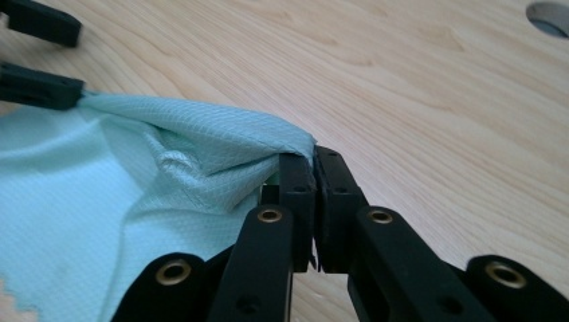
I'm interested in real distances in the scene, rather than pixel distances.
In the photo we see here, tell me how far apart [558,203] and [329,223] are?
0.175m

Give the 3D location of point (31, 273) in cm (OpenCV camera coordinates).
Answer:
(-12.9, 5.7, 14.8)

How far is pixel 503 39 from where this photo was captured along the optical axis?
0.235 m

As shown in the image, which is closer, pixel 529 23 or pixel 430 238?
pixel 430 238

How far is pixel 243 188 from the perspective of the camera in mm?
127

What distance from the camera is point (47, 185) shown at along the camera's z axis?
17.0 cm

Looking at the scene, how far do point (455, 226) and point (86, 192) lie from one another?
0.694 feet

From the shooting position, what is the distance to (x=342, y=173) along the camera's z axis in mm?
90

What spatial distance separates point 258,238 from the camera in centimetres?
6.4

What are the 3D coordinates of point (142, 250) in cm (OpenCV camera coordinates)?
(-7.1, 4.5, 14.7)

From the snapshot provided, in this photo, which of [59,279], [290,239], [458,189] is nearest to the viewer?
[290,239]

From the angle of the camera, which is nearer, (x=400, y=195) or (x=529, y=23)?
(x=400, y=195)

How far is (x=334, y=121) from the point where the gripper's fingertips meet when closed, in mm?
92

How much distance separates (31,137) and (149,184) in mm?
91

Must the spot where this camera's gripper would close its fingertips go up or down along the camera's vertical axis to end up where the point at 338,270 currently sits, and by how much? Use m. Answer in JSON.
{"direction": "down", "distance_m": 0.023}

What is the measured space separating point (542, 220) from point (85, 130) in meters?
0.278

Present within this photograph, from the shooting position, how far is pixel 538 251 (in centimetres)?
15.6

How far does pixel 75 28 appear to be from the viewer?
0.706ft

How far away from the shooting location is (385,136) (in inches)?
7.47

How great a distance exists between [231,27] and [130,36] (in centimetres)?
8.0

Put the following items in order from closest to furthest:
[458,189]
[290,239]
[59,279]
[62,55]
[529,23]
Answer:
[290,239] → [59,279] → [458,189] → [62,55] → [529,23]

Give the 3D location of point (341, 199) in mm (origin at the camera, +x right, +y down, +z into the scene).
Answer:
(15, 10, 78)

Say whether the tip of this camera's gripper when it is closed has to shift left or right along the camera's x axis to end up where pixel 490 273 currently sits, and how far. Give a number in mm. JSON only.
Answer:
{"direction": "right", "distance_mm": 31}

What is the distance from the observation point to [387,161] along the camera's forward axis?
18.1 centimetres

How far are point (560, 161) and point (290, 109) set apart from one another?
6.85 inches

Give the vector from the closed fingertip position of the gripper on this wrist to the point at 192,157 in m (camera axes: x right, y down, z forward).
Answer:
(-0.056, -0.008, 0.037)

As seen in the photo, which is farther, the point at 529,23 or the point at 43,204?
the point at 529,23
